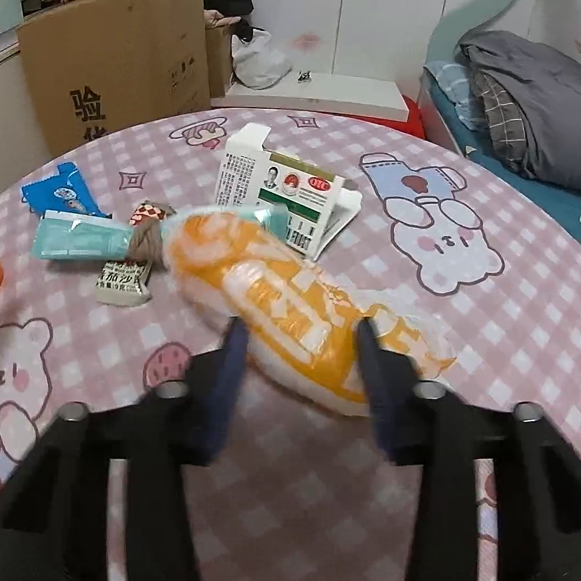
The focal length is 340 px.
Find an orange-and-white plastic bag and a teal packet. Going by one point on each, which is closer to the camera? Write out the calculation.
Orange-and-white plastic bag: pixel (230, 267), depth ≈ 11.7 cm
Teal packet: pixel (66, 234), depth ≈ 15.5 cm
Depths: 11.7 < 15.5
Answer: orange-and-white plastic bag
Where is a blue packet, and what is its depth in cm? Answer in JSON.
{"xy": [62, 192], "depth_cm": 20.5}
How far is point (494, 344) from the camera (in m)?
0.148
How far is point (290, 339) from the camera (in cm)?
10.8
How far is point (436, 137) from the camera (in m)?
1.057
